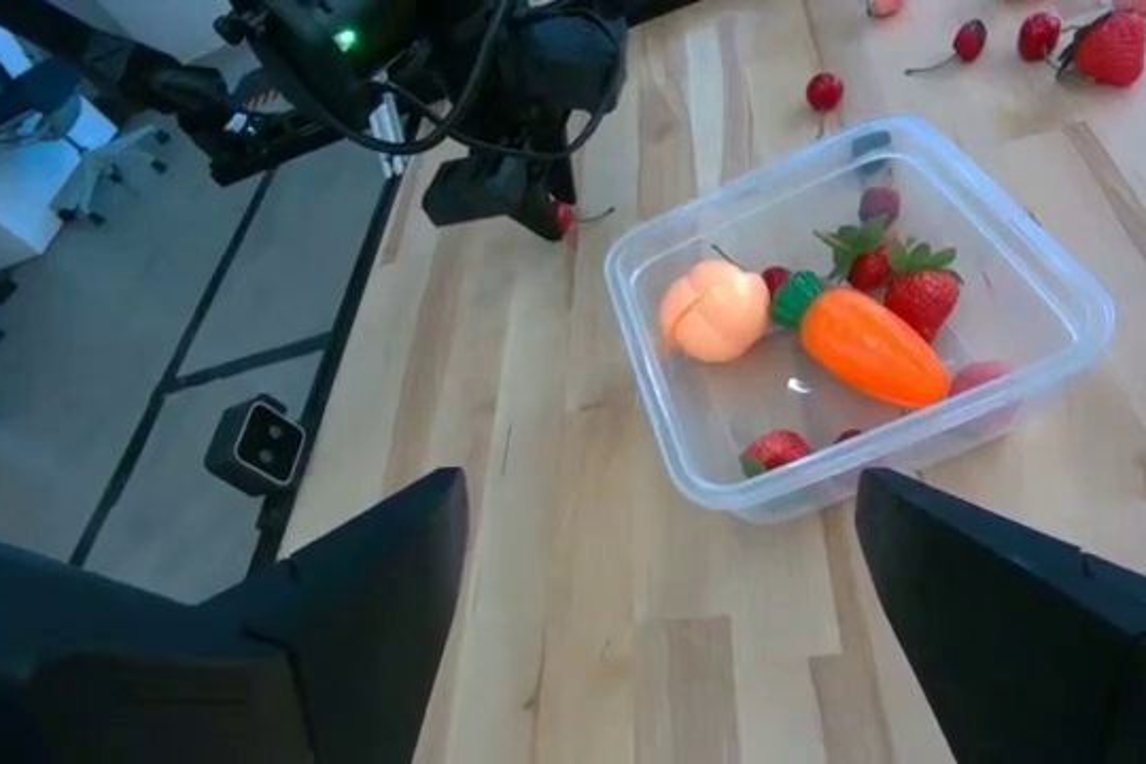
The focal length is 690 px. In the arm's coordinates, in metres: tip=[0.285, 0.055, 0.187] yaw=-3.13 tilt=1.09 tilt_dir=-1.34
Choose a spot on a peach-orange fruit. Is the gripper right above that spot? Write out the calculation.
Peach-orange fruit: pixel (716, 313)
Where the gripper would land: (854, 749)
Error right in the picture ≈ -0.020 m
Error up in the picture ≈ 0.184 m
Picture right, in the arm's axes = (cos(yaw), sin(yaw)) = (cos(-3.13), sin(-3.13)) = (-1.000, -0.012)
Picture up, in the arm's axes = (-sin(yaw), cos(yaw)) = (0.012, -1.000)
Move = error right × picture right + error up × picture up = -0.020 × (-1.000, -0.012) + 0.184 × (0.012, -1.000) = (0.022, -0.184) m
New position = tip + move = (0.285, 0.055) + (0.022, -0.184) = (0.307, -0.129) m
Length of the move = √(0.022² + (-0.184)²) = 0.185 m
Lined up (within 0.02 m)? 0.185 ≥ 0.02, so no
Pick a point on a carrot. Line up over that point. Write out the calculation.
Carrot: pixel (871, 346)
Where the gripper would land: (854, 749)
Error right in the picture ≈ 0.044 m
Error up in the picture ≈ 0.147 m
Picture right, in the arm's axes = (cos(yaw), sin(yaw)) = (cos(-3.13), sin(-3.13)) = (-1.000, -0.012)
Picture up, in the arm's axes = (-sin(yaw), cos(yaw)) = (0.012, -1.000)
Move = error right × picture right + error up × picture up = 0.044 × (-1.000, -0.012) + 0.147 × (0.012, -1.000) = (-0.042, -0.148) m
New position = tip + move = (0.285, 0.055) + (-0.042, -0.148) = (0.243, -0.093) m
Length of the move = √((-0.042)² + (-0.148)²) = 0.154 m
Lined up before moving (within 0.02 m)? 0.154 ≥ 0.02, so no
